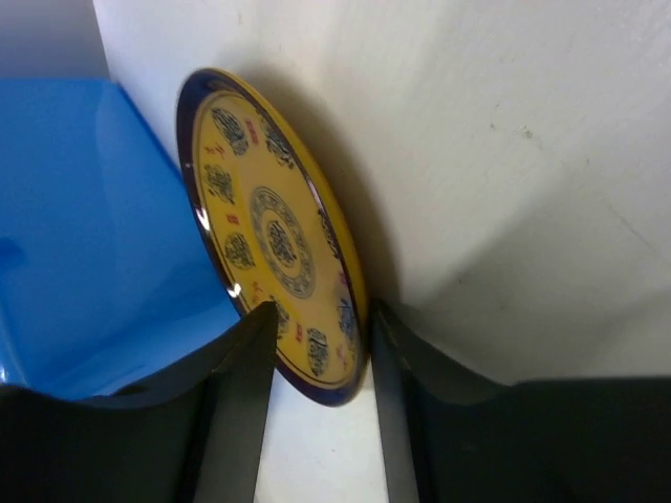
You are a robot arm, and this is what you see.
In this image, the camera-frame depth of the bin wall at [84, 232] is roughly 9.1 in.
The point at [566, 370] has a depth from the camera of 3.6 in.
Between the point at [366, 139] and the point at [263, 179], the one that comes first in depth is the point at [366, 139].
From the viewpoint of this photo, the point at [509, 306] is 3.9 in away.
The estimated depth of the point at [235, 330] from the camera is 4.3 in.
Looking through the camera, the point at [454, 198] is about 3.9 in away.
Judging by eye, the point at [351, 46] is 4.2 in from the camera.
